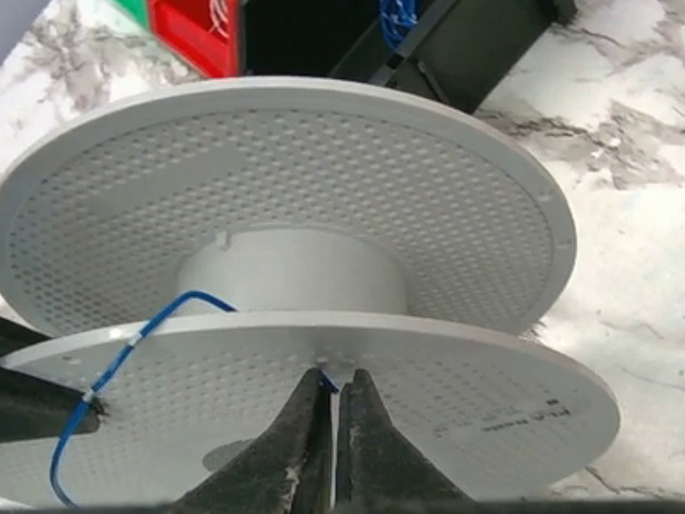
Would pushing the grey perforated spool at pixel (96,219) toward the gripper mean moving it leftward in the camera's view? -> no
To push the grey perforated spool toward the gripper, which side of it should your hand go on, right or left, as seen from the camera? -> left
